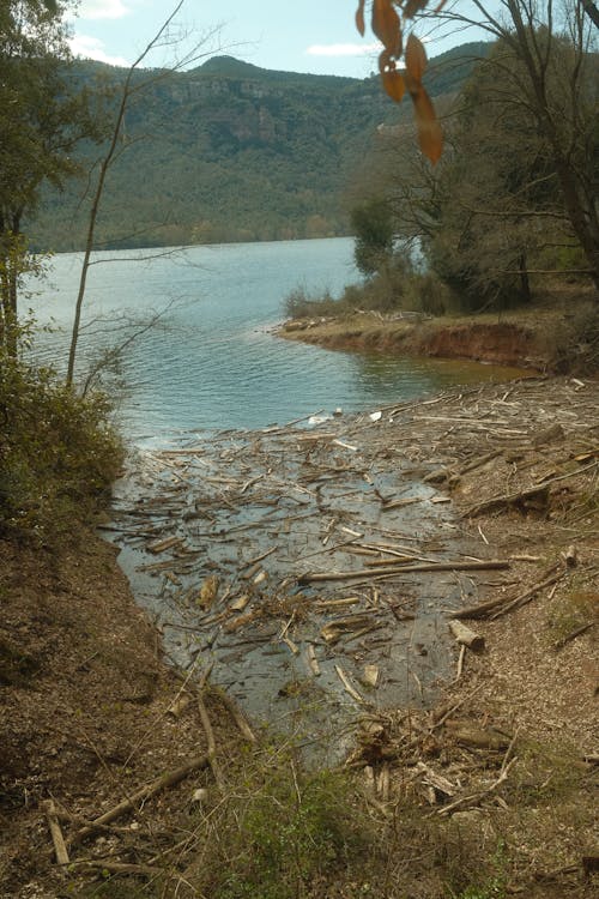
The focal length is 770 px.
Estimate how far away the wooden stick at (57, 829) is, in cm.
413.7
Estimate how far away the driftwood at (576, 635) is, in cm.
664.8
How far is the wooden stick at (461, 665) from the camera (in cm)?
678.5
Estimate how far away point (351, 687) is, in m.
6.58
